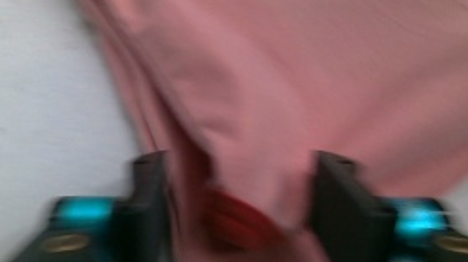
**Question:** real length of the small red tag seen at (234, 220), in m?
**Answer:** 0.022 m.

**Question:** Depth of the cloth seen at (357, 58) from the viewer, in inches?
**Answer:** 6.5 in.

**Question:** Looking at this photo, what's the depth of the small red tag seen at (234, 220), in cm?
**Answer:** 9.3 cm.

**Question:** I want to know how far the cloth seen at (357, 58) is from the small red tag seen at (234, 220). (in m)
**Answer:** 0.115 m.

